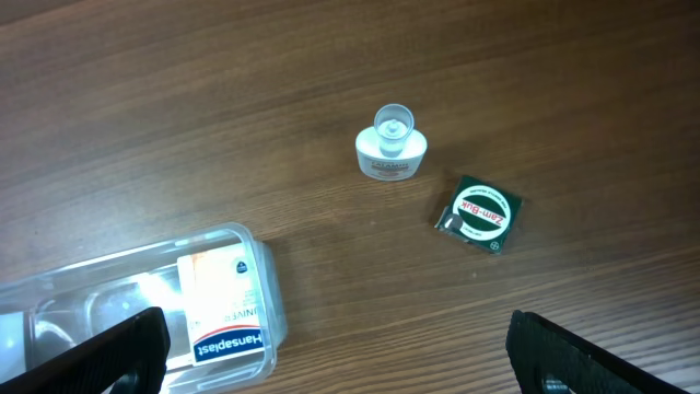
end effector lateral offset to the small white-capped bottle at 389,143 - Right 34 millimeters.
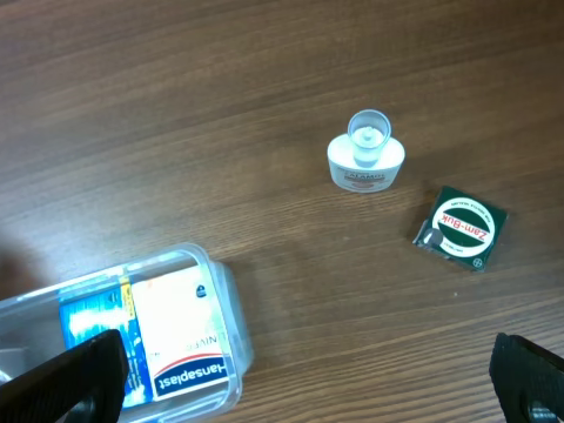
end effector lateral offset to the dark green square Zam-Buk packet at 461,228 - Right 132 millimeters.
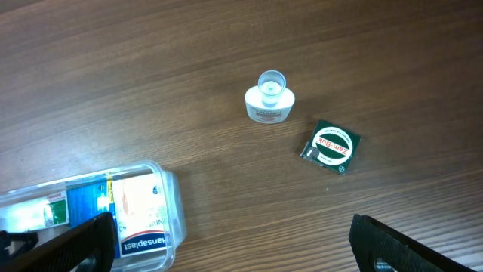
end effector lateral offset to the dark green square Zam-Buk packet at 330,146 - Right 132 millimeters.
